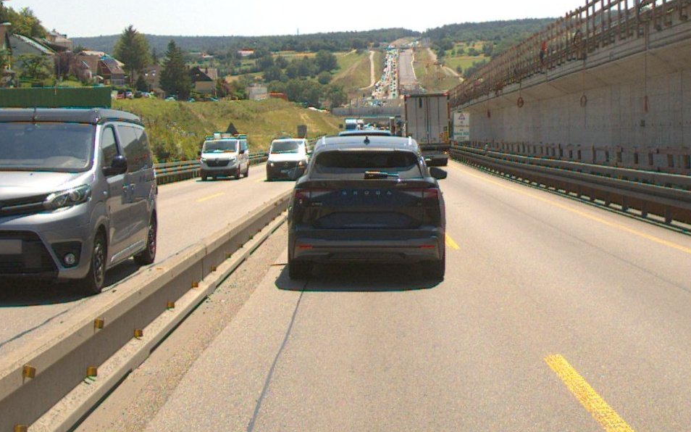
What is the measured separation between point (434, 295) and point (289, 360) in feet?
12.8

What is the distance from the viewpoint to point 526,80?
60861 mm

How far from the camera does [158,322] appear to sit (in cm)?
940

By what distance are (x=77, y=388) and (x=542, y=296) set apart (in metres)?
6.31

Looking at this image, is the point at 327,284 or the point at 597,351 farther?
the point at 327,284

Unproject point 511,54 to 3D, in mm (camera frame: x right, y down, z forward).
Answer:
(9467, -8800, 66314)

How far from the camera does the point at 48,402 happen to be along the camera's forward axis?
20.1 feet

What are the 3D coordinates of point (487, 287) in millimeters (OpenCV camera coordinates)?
(1539, 735, 12671)

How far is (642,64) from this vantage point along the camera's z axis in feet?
119

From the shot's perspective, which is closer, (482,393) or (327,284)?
(482,393)

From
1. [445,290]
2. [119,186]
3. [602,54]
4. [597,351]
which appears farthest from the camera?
[602,54]

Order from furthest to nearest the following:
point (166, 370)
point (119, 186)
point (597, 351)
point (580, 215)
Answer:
point (580, 215), point (119, 186), point (597, 351), point (166, 370)

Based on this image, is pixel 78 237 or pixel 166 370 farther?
pixel 78 237

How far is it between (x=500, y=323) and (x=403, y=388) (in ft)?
8.80

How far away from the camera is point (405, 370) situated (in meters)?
8.09

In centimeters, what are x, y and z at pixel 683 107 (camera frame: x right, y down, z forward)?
(991, -302, 3381)

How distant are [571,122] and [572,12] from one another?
28.0ft

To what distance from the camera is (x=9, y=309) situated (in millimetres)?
11395

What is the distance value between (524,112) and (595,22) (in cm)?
3005

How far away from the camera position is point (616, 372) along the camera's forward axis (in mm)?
8012

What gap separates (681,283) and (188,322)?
558cm

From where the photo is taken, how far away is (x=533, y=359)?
27.9 ft

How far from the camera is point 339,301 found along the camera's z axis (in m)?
11.7
